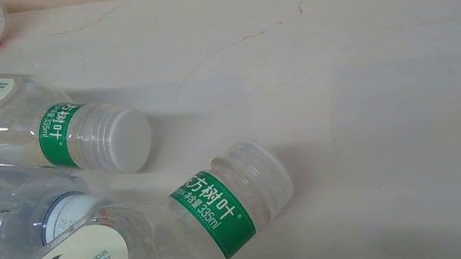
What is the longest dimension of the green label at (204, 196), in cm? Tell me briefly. The actual length of the green label at (204, 196) is close to 3.6cm.
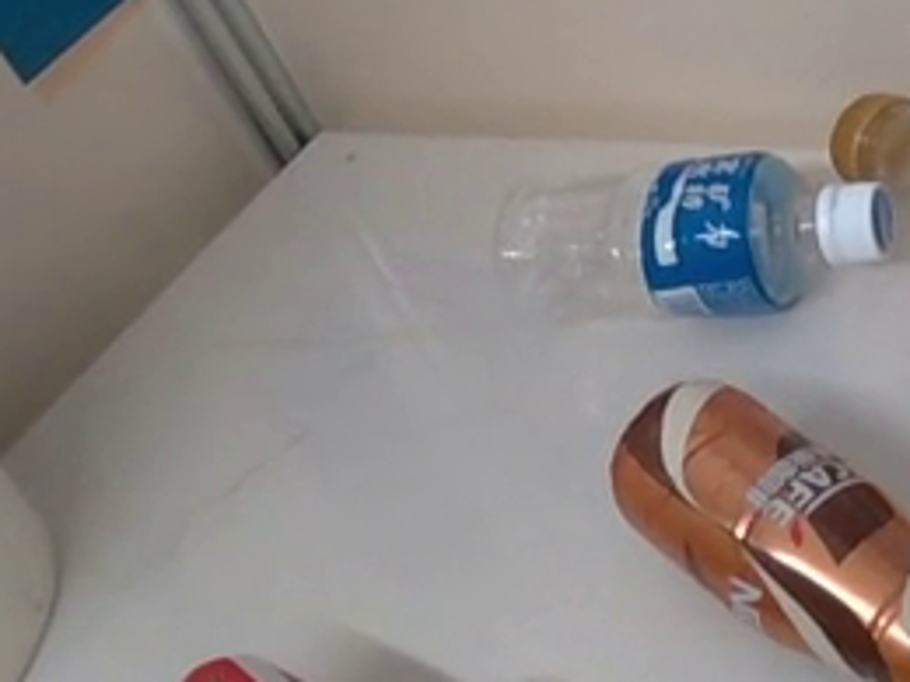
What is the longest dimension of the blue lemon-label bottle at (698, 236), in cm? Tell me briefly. The actual length of the blue lemon-label bottle at (698, 236) is close to 16.2cm.
